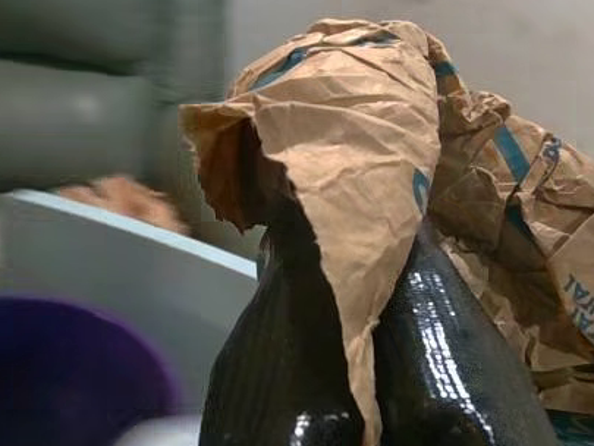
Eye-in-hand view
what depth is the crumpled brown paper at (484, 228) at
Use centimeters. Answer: 12.1
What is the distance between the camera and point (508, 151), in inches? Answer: 4.7
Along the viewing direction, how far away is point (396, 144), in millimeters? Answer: 81
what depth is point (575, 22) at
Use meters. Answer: 0.900
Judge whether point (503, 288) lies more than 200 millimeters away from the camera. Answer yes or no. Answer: No.
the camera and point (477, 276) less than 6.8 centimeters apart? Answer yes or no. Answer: No.
